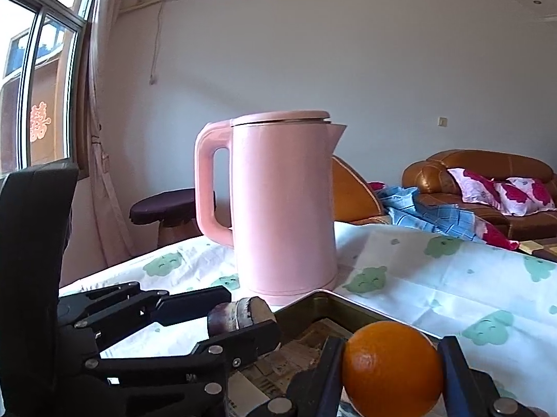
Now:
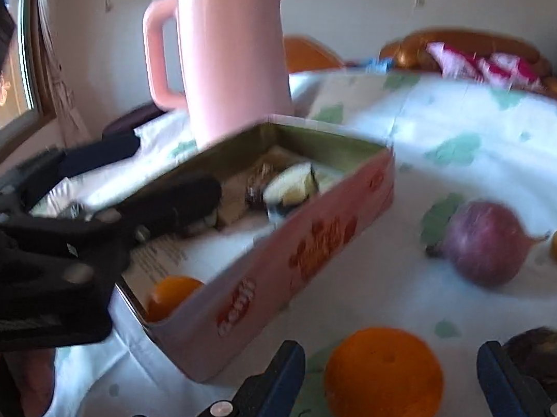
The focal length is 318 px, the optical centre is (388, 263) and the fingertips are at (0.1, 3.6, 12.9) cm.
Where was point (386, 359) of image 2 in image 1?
out of view
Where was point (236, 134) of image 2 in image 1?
[292, 304]
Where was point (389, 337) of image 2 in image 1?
out of view
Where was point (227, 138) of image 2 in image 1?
[284, 307]
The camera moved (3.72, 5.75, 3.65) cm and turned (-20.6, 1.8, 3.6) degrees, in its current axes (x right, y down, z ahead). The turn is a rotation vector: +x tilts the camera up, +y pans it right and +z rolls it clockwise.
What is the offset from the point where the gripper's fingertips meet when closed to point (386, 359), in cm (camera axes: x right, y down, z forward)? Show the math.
In image 1: out of view, so can't triangulate
Depth by eye ≈ 10.1 cm
Right of the camera = (x − centre x) × depth / focal length = (386 − 388) × 10.1 / 318 = -0.1 cm
Down from the camera = (y − centre y) × depth / focal length = (359 − 263) × 10.1 / 318 = 3.0 cm
From the fingertips = (right, down, depth) − fingertips = (-0.1, 3.0, 10.1) − (0.1, 3.6, 12.9) = (-0.2, -0.6, -2.8) cm
If I closed now, would that point be between the fingertips? maybe
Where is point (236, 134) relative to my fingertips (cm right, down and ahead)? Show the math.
In image 1: (292, 304)
Lens distortion: too large to triangulate
Depth by eye ≈ 24.5 cm
Right of the camera ≈ -13.7 cm
Down from the camera ≈ -11.6 cm
From the fingertips = (right, down, depth) − fingertips = (-13.7, -11.6, 24.5) − (0.1, 3.6, 12.9) = (-13.8, -15.2, 11.6) cm
If I closed now, would that point be between the fingertips? no
